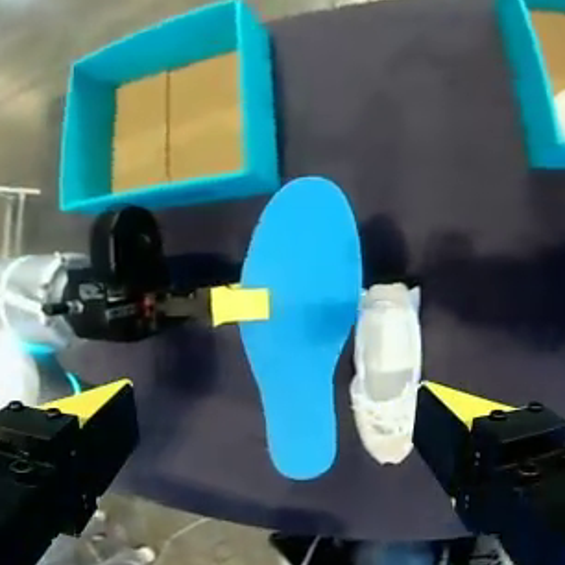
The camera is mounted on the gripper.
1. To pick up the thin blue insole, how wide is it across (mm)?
Approx. 81 mm.
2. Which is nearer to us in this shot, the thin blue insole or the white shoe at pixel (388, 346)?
The thin blue insole.
